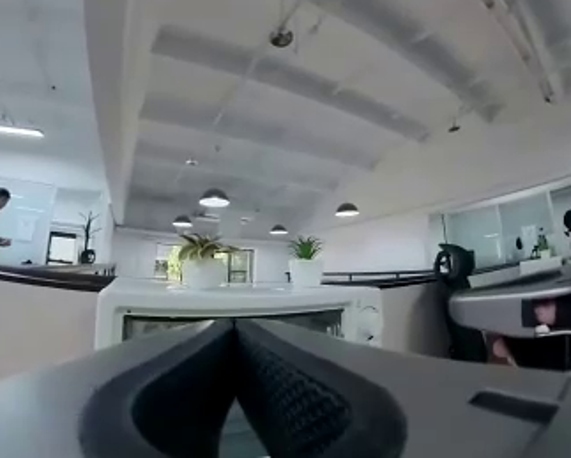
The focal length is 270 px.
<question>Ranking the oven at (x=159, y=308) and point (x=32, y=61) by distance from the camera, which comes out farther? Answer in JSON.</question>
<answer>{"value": "point (x=32, y=61)"}</answer>
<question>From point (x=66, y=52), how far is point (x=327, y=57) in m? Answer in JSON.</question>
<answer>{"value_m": 3.33}</answer>
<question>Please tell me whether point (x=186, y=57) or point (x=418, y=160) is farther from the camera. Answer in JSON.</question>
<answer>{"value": "point (x=418, y=160)"}</answer>
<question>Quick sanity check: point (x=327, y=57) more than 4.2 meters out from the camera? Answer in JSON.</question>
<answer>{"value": false}</answer>
